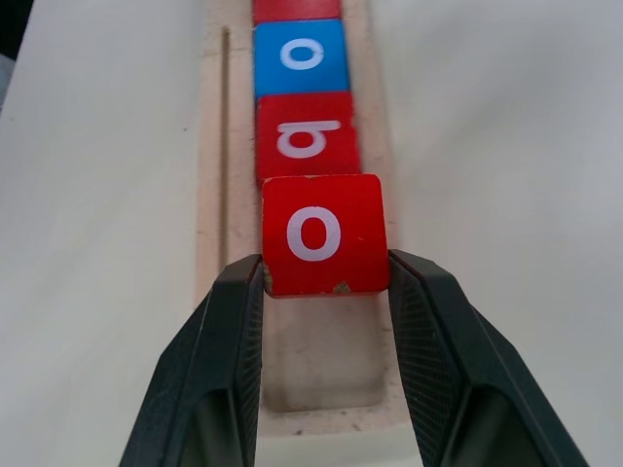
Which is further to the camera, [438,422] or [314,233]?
[314,233]

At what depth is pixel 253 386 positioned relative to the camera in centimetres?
7.7

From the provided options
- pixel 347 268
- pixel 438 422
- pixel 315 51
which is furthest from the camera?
pixel 315 51

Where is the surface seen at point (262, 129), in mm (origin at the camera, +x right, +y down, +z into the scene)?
(-13, -32, 117)

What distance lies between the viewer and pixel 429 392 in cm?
7.0

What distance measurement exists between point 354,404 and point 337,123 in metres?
0.081

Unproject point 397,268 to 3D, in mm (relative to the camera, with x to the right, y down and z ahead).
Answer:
(21, 8, 89)

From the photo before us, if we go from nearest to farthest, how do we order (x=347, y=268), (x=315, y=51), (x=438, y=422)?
1. (x=438, y=422)
2. (x=347, y=268)
3. (x=315, y=51)

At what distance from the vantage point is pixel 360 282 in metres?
0.091

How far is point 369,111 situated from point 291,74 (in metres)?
0.030

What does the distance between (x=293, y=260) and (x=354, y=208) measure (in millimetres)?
20

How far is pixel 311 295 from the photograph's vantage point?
93 mm

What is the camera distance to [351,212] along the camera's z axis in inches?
3.83

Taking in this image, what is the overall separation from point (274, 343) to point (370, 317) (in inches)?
1.13

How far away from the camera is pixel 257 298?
8.7 cm

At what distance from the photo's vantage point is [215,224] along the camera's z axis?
0.117m

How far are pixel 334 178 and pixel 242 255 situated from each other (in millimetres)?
34

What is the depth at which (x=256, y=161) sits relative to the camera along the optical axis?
0.117 metres

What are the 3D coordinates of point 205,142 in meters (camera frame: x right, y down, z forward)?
(-0.033, -0.030, 0.128)

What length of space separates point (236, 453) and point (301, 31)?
12.5cm

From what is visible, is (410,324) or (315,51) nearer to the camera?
(410,324)

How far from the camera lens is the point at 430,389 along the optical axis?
0.069 meters
